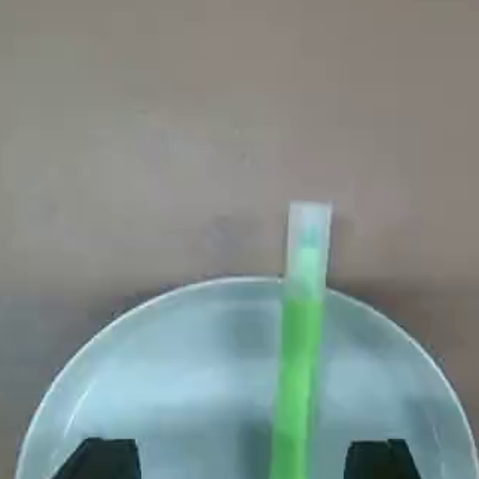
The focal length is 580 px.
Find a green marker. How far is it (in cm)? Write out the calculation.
Location: (299, 362)
Edges: (278, 364), (318, 367)
Apparent span = √((318 - 278)² + (367 - 364)²) = 40 px
True span ≈ 1.6 cm
Distance = focal length · true span / apparent span = 580 · 1.6 / 40 = 23.2 cm
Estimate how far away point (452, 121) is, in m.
0.24
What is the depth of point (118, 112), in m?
0.23
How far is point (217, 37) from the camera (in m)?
0.24
